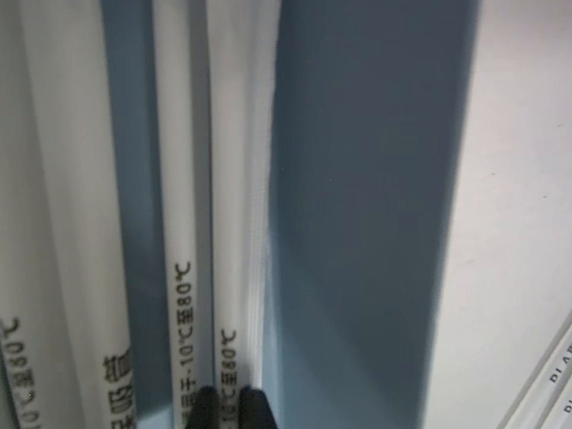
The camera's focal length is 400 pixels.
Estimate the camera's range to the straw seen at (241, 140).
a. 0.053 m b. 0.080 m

b

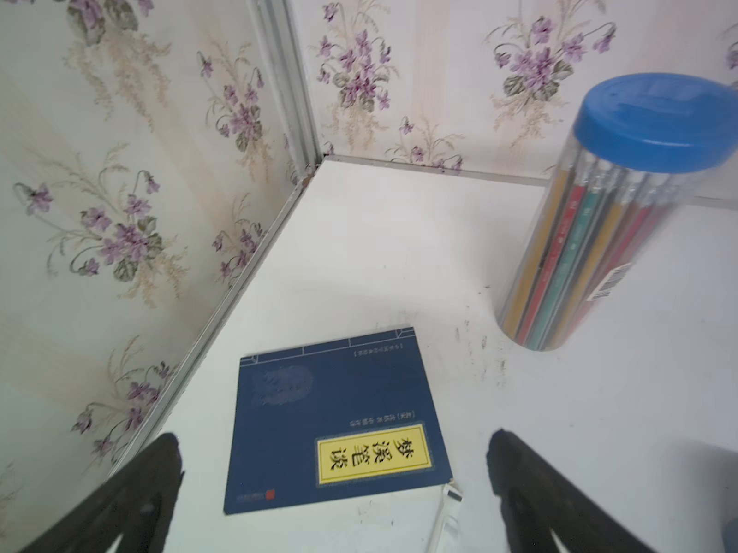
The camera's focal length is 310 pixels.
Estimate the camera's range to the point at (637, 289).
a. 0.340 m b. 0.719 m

a

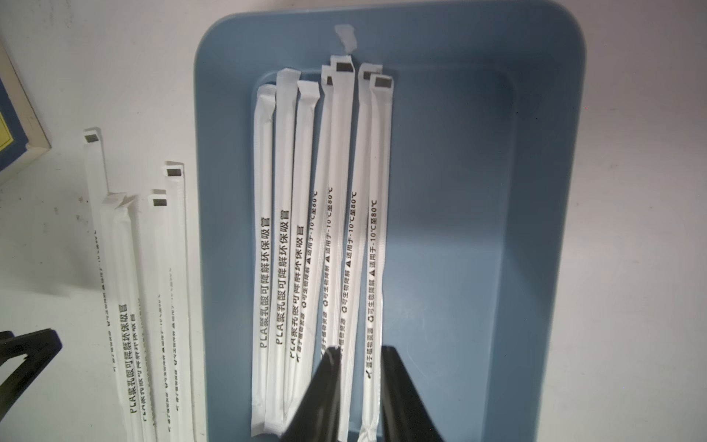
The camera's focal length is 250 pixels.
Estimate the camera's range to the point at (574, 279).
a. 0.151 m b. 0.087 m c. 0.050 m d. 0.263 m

a

